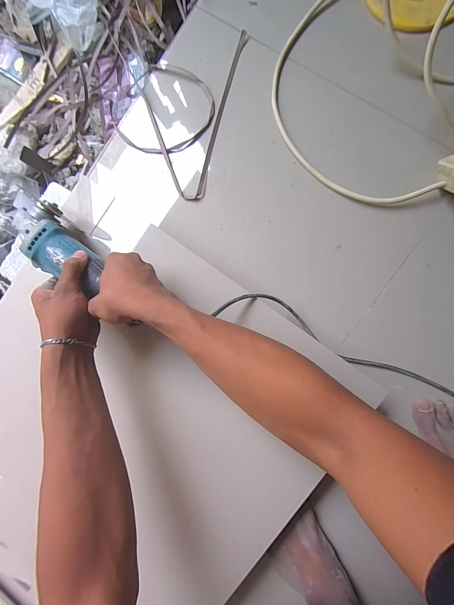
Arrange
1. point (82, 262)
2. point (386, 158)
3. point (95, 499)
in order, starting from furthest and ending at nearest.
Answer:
point (386, 158)
point (82, 262)
point (95, 499)

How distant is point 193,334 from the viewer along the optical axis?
0.928 ft

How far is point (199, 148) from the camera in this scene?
0.506 meters

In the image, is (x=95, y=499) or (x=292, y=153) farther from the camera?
(x=292, y=153)

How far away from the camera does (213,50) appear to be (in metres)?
0.499

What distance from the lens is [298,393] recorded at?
0.791 feet

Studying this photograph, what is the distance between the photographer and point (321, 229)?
0.472 metres

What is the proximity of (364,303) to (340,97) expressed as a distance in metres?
0.364

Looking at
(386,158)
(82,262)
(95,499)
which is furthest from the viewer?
(386,158)

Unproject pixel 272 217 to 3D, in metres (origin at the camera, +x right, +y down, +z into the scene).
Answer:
(0.085, -0.158, 0.486)

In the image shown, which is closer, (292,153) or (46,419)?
(46,419)

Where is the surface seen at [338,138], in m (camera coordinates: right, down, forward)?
(0.198, -0.293, 0.469)

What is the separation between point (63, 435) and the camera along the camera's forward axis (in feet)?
0.953

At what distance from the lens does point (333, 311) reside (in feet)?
1.555

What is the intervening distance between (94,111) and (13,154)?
0.217m

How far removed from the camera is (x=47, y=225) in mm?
379

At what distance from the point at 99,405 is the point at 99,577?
0.160m

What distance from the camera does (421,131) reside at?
0.436 meters

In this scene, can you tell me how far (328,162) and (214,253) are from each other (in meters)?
0.261

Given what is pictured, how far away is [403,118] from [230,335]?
0.477 metres

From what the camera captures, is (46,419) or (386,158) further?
(386,158)

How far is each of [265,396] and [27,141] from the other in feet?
2.556

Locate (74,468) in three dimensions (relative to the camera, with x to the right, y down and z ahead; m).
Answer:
(-0.162, 0.177, 0.280)
